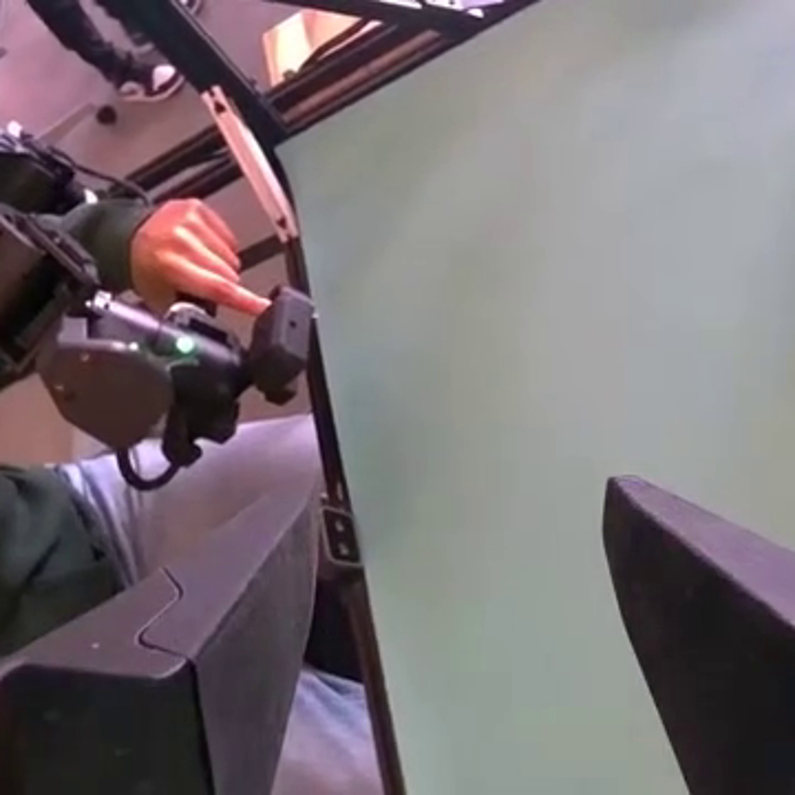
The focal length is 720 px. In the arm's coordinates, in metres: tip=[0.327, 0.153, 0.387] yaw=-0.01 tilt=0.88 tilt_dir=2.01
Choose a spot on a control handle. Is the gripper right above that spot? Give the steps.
Control handle: at (186, 363)
Spot straight below the gripper: (731, 653)
Error right in the image ~ -0.240 m
Error up in the image ~ 0.149 m
Image right, in the arm's axes = (cos(yaw), sin(yaw)) = (cos(-0.01), sin(-0.01)) = (1.000, -0.010)
Image up, in the arm's axes = (-sin(yaw), cos(yaw)) = (0.010, 1.000)
Move = error right * image right + error up * image up = -0.240 * (1.000, -0.010) + 0.149 * (0.010, 1.000) = (-0.239, 0.151) m
New position = tip + move = (0.327, 0.153) + (-0.239, 0.151) = (0.088, 0.304) m
Length of the move = sqrt((-0.239)**2 + 0.151**2) = 0.283 m
Lined up (within 0.02 m)? 0.283 >= 0.02, so no
